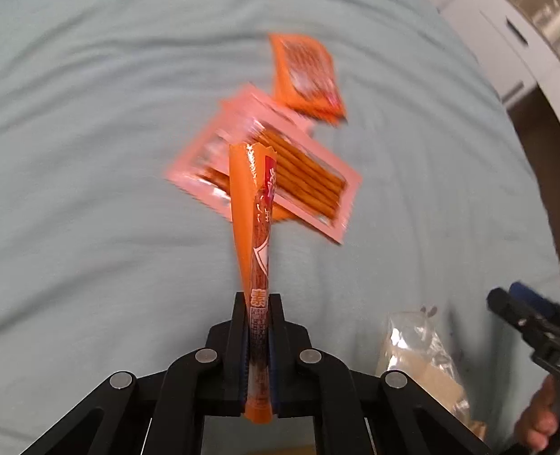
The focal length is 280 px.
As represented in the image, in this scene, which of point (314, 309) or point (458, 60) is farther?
point (458, 60)

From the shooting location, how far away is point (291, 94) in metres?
0.22

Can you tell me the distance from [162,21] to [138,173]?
0.643 ft

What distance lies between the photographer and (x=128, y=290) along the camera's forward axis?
0.491 feet

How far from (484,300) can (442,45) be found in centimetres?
48.7

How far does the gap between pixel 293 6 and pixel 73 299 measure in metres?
0.41

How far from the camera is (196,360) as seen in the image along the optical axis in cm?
7.1

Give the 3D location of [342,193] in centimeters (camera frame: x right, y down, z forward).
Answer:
(4.9, -2.6, 21.3)

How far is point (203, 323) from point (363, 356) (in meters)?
0.12

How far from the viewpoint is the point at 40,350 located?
117 mm

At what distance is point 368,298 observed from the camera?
0.20 m

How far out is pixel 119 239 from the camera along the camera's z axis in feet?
0.51

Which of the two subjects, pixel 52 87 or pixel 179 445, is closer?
pixel 179 445

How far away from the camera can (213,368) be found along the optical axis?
70 millimetres

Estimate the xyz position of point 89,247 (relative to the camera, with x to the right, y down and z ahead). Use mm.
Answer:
(-122, 13, 148)

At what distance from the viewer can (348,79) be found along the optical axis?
26.2cm

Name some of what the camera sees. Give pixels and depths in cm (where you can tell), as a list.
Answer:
- clear plastic bag (419, 354)
- light blue bedsheet (59, 147): 15.7 cm
- long orange snack packet (254, 229)

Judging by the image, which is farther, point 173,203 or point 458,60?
point 458,60
